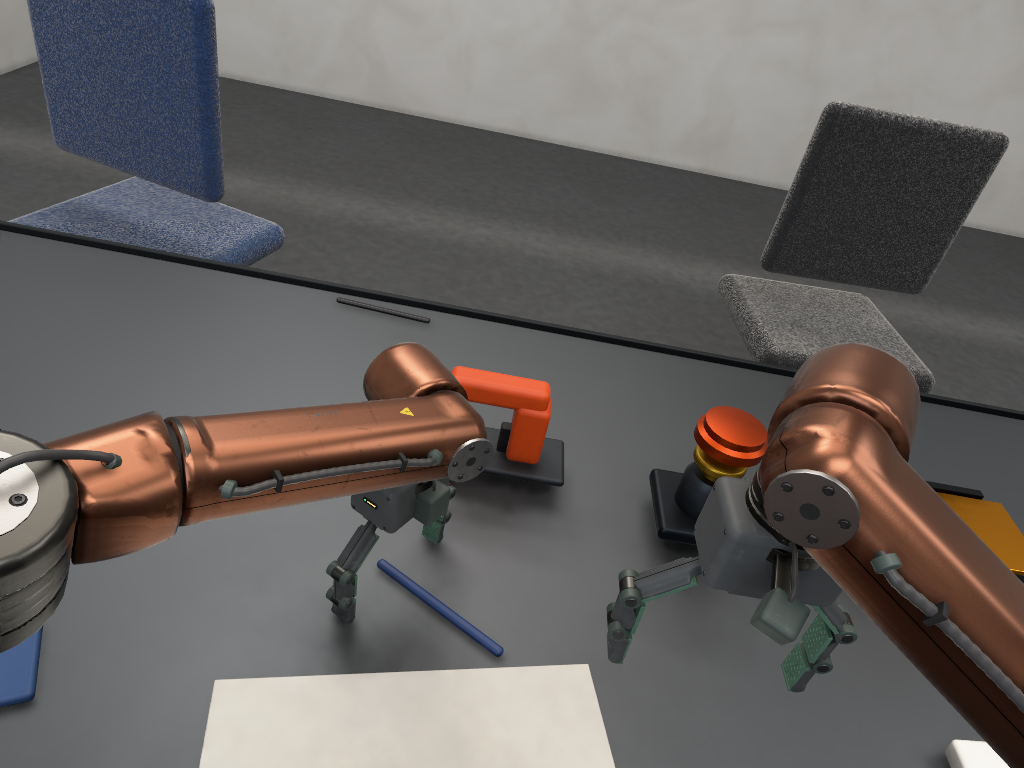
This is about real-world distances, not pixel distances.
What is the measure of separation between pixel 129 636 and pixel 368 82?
4.38 metres

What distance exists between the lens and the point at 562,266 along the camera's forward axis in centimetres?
326.4

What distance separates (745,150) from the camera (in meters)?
4.62

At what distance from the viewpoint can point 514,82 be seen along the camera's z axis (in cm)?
446.6

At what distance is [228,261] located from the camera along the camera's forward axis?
1.77m

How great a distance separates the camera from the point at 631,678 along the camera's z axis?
30.92 inches

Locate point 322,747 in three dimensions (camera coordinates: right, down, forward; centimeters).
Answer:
(-17.4, 33.3, 66.7)

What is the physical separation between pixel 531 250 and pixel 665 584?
2.91 meters

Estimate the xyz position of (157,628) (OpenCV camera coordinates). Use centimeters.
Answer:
(-35.8, 24.7, 73.4)

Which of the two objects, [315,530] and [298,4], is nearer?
[315,530]

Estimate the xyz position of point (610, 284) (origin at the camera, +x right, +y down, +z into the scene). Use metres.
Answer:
(0.434, -0.439, 3.206)

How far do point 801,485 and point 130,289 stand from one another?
3.806 feet

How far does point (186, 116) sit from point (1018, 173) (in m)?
5.01

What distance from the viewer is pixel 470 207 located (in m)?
3.61

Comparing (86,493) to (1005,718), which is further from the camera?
(86,493)

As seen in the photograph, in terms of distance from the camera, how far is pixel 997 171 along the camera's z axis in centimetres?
460.7

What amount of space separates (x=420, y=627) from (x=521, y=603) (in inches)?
4.77

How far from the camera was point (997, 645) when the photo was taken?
35.5 centimetres

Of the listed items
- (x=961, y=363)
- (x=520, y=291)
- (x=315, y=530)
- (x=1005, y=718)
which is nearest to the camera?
(x=1005, y=718)

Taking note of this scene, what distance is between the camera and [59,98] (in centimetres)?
167.7

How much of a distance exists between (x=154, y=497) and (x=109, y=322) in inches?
31.55

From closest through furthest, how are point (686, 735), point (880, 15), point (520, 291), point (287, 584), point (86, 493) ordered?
point (86, 493) < point (686, 735) < point (287, 584) < point (520, 291) < point (880, 15)
